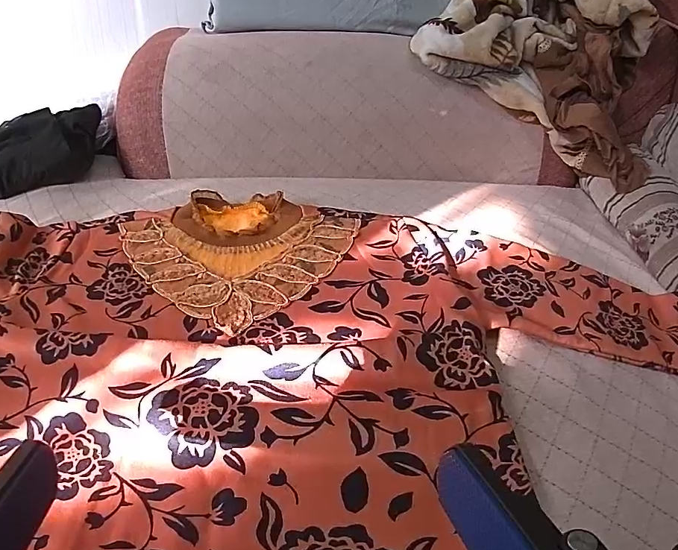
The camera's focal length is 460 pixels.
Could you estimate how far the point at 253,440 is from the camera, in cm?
28.4 cm.
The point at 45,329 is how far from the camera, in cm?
33.0 cm.
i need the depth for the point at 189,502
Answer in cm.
24.3 cm.
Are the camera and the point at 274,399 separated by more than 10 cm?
Yes.
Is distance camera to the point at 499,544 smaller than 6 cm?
No.
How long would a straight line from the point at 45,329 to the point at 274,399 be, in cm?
20.9 cm.
